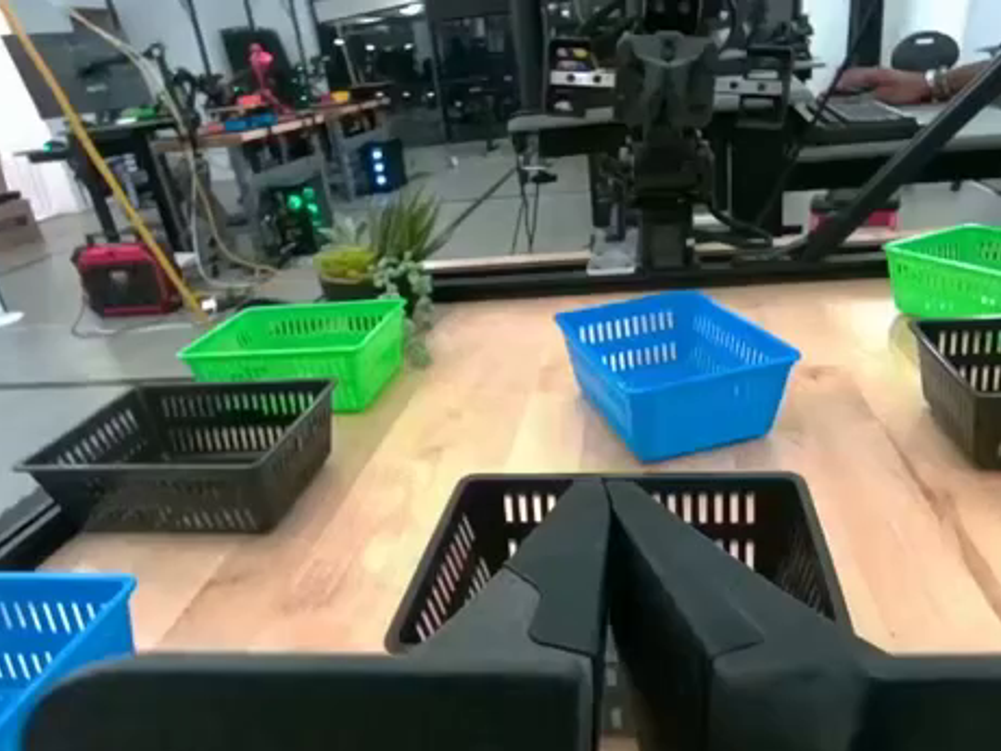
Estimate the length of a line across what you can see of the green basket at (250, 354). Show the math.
Real span ≈ 16.6 cm
Opposite edges: (179, 355), (400, 355)
Span in pixels = 400 − 179 = 221 px
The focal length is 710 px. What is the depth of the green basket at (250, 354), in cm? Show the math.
Depth = focal length × real span ÷ span in pixels = 710 × 16.6 ÷ 221 = 53.3 cm
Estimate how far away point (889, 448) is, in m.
0.41
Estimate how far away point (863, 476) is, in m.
0.39
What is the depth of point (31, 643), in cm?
30.1
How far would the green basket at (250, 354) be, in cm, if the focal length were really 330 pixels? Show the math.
Depth = focal length × real span ÷ span in pixels = 330 × 16.6 ÷ 221 = 24.8 cm
